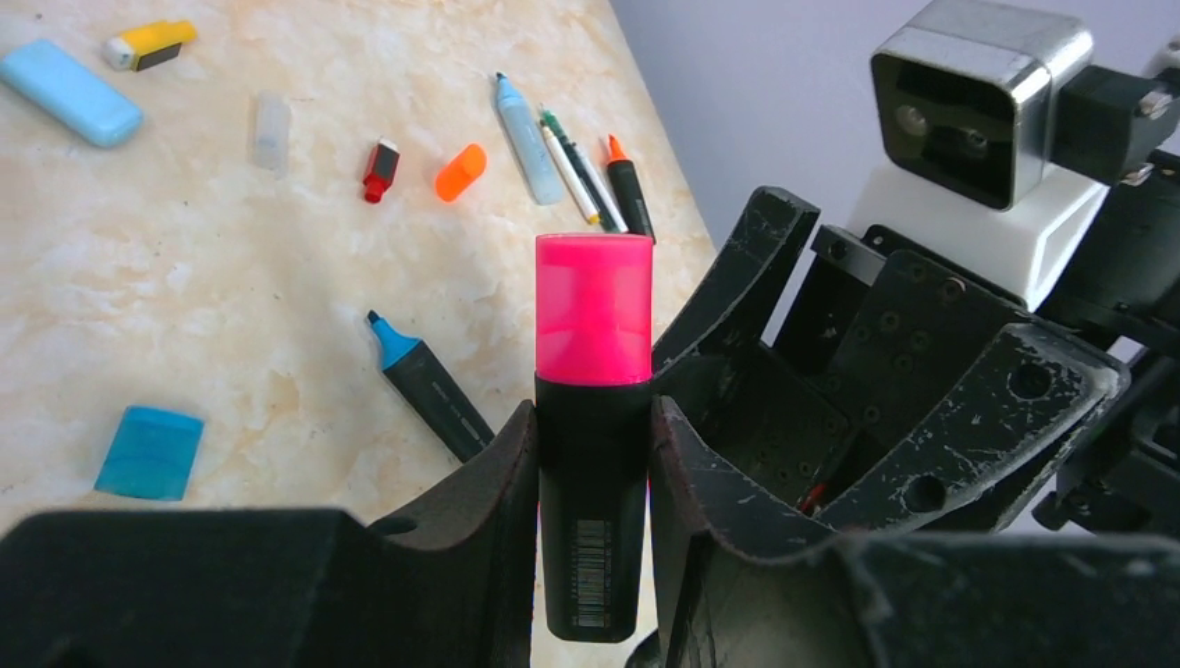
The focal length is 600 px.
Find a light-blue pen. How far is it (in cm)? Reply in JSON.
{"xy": [522, 128], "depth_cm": 42.7}
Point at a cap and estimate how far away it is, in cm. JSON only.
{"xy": [592, 265], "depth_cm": 12.7}
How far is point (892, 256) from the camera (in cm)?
16.7
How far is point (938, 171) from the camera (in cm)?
16.4
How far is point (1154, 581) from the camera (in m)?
0.033
